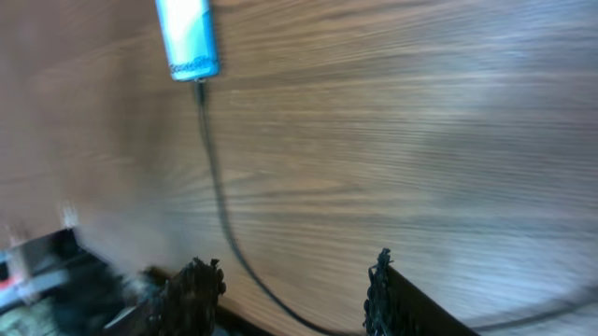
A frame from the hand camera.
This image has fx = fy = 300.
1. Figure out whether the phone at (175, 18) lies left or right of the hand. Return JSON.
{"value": "left"}
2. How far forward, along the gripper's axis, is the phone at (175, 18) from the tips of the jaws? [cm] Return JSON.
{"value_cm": 25.5}
